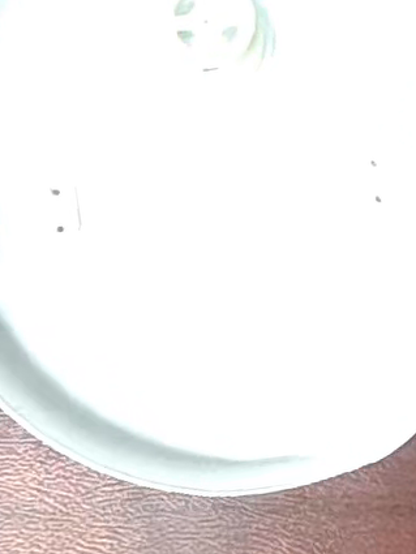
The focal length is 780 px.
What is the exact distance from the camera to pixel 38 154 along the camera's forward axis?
0.282 m

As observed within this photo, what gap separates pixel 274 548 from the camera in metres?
0.298

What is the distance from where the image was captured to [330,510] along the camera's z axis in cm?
29.9

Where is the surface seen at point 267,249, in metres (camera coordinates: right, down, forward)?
(0.022, -0.009, 0.292)

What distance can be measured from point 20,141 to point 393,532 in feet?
0.664

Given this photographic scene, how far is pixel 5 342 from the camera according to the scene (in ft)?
0.903

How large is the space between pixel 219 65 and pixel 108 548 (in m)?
0.187

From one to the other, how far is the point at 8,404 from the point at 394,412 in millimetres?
130

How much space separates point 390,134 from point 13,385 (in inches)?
6.33

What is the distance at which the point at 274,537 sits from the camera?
0.299 m

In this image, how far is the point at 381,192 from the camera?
29.1 centimetres

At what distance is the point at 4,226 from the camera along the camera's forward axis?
28.0cm

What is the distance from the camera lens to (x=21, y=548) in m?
0.304

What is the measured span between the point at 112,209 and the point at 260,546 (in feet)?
0.465

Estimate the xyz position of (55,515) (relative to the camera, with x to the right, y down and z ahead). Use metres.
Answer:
(-0.061, 0.096, 0.306)

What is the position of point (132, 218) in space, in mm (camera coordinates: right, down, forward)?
(-27, -20, 286)

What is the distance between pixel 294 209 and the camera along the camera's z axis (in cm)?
29.3

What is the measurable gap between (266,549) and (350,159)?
0.153m
